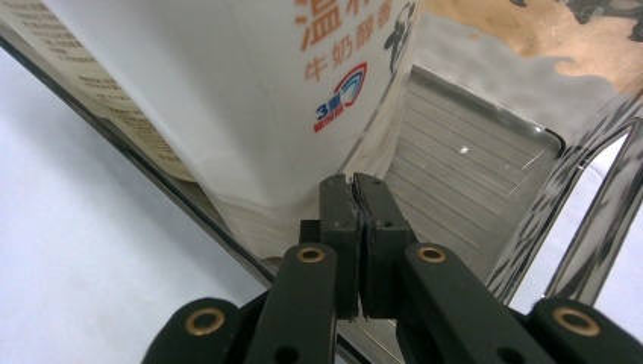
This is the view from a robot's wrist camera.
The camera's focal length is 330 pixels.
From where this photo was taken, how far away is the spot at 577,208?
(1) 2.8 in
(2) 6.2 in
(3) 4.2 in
2
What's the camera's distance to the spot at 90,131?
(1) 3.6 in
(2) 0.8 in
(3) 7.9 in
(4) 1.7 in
3
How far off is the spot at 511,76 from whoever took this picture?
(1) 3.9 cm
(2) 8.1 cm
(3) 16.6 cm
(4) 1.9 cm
3
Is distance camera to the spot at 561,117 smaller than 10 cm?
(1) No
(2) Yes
1
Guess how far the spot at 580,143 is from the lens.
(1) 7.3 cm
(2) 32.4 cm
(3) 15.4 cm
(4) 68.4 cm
3
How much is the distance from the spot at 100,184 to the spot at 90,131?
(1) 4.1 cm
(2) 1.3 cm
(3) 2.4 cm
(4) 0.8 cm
1
